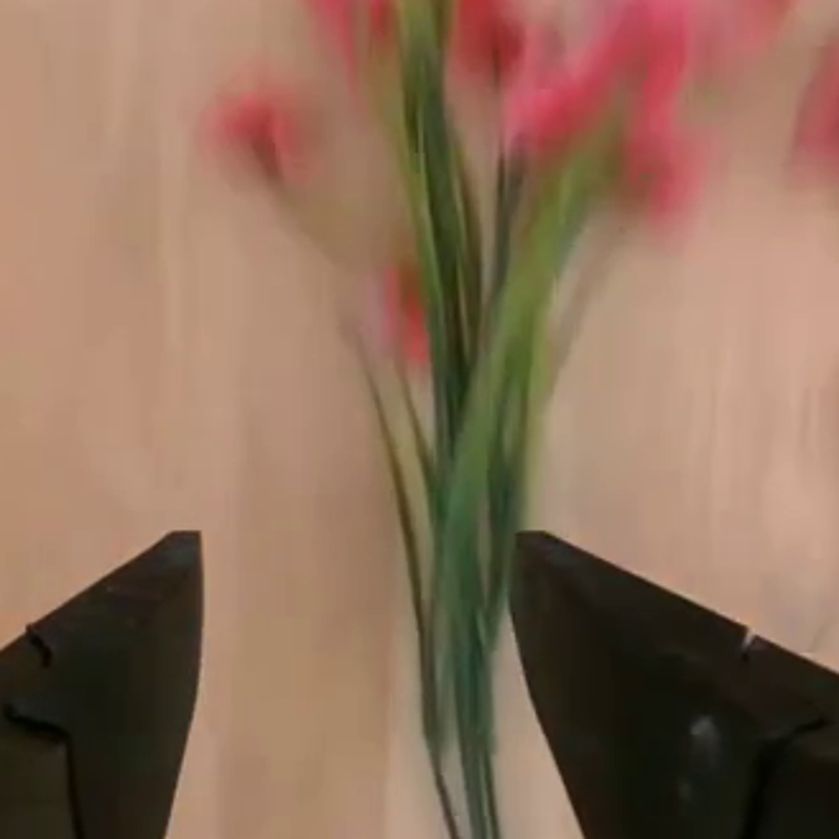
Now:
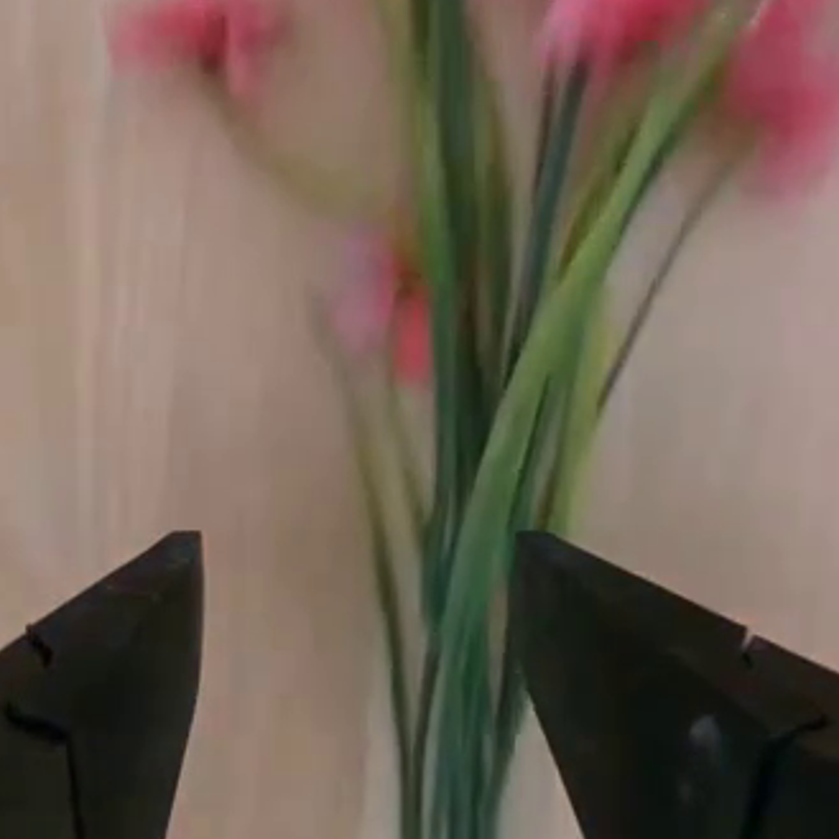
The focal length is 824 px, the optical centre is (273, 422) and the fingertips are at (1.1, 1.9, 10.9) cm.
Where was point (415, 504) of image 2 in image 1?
[425, 468]
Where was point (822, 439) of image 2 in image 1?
[704, 404]
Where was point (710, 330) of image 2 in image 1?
[623, 333]
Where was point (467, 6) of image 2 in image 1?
[445, 102]
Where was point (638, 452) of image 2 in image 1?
[580, 421]
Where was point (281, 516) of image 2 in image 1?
[327, 488]
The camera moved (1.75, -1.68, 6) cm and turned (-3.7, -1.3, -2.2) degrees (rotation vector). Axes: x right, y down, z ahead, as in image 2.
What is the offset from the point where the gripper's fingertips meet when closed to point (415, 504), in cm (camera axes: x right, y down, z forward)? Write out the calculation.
In image 1: (425, 468)
Lens distortion: small
With the camera's turn undone = (425, 468) rotated by (3.7, 1.3, 2.2) degrees = (443, 421)
Shift in y = 421 - 504 = -83 px
Pixels from centre = 421 - 422 = -1 px
Depth = (focal length · move down - pixels from centre · move ahead) / shift = (824 · (-1.68) - (-1) · 6) / (-83) = (-1384.32 - (-6)) / (-83) = -1378.32 / (-83) = 16.6 cm
Right of the camera = (x - centre x) · depth / focal length = (415 - 273) · 16.6 / 824 = 2.9 cm
Down from the camera = (y - centre y) · depth / focal length = (504 - 422) · 16.6 / 824 = 1.7 cm
From the fingertips = (right, down, depth) - fingertips = (2.9, 1.7, 16.6) - (1.1, 1.9, 10.9) = (1.8, -0.2, 5.7) cm
Between the fingers? no
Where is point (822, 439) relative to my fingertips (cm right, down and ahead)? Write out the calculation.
In image 1: (704, 404)
Lens distortion: small
With the camera's turn undone = (704, 404) rotated by (3.7, 1.3, 2.2) degrees = (731, 367)
Shift in x = 731 - 822 = -91 px
Pixels from centre = 731 - 273 = 458 px
Depth = (focal length · move right - pixels from centre · move ahead) / shift = (824 · 1.75 - 458 · 6) / (-91) = (1442 - 2748) / (-91) = -1306 / (-91) = 14.4 cm
Right of the camera = (x - centre x) · depth / focal length = (822 - 273) · 14.4 / 824 = 9.6 cm
Down from the camera = (y - centre y) · depth / focal length = (439 - 422) · 14.4 / 824 = 0.3 cm
From the fingertips = (right, down, depth) - fingertips = (9.6, 0.3, 14.4) - (1.1, 1.9, 10.9) = (8.5, -1.6, 3.5) cm
Between the fingers? no
